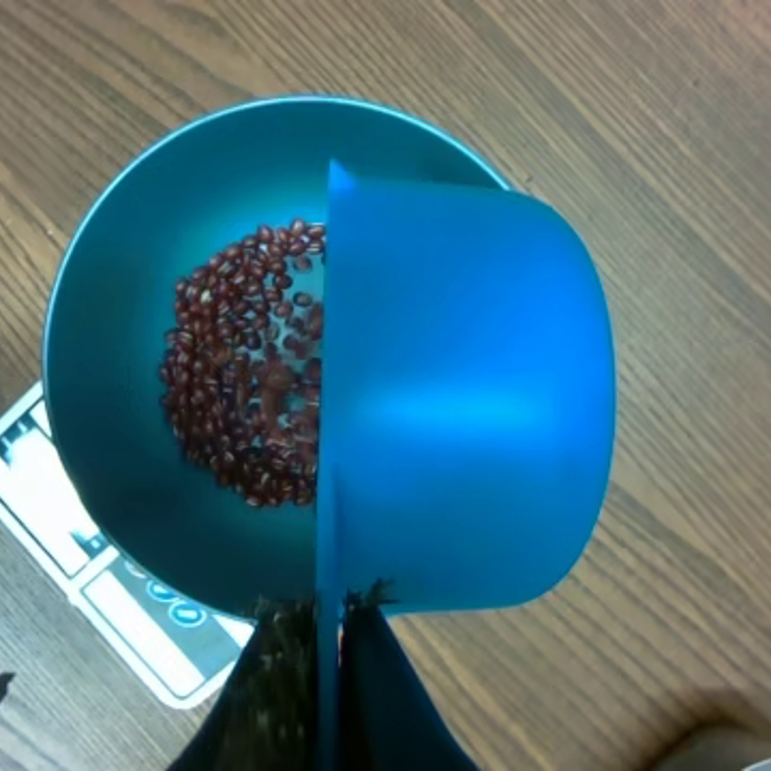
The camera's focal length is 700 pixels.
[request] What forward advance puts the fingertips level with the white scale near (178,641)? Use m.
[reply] 0.158 m
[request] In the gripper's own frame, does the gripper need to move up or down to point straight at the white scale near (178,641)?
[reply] down
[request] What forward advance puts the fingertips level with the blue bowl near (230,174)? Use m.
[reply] 0.181 m
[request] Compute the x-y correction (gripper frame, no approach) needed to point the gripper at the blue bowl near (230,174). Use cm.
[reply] left by 4.0 cm, then up by 3.6 cm
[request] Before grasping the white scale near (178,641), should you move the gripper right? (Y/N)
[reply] N
